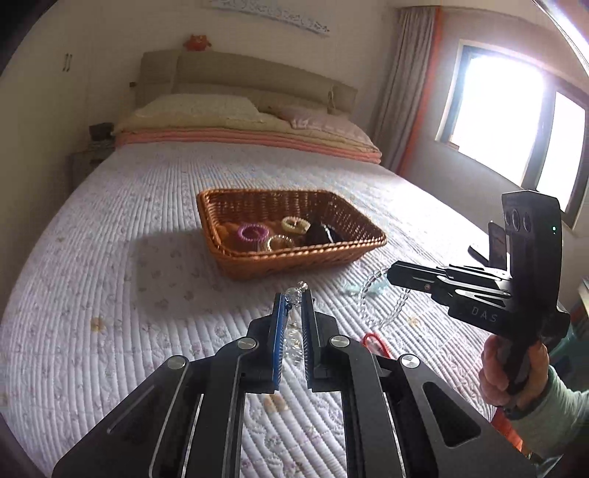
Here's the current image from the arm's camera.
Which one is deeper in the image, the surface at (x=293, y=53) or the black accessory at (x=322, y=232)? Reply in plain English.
The surface at (x=293, y=53) is farther.

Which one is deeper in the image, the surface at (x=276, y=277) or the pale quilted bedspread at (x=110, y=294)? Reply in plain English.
The surface at (x=276, y=277) is farther.

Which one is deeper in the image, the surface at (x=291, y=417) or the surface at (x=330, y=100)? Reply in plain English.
The surface at (x=330, y=100) is farther.

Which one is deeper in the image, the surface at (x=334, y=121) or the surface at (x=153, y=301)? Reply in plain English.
The surface at (x=334, y=121) is farther.

